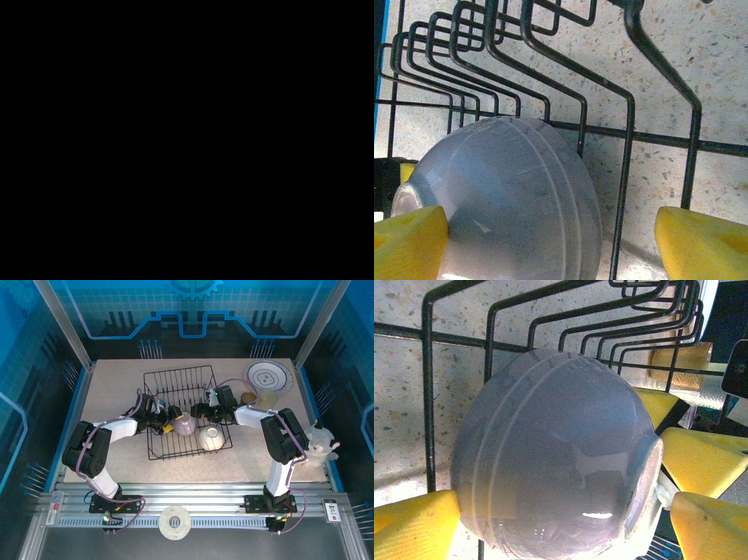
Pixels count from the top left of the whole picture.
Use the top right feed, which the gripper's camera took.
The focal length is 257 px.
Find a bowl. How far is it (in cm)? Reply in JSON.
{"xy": [512, 201], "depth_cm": 8.7}
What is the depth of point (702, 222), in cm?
7.5
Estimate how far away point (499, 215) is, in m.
0.085
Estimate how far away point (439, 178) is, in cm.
9.6
